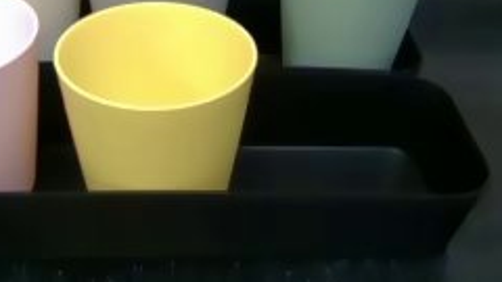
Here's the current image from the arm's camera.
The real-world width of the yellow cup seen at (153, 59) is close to 2.7in.
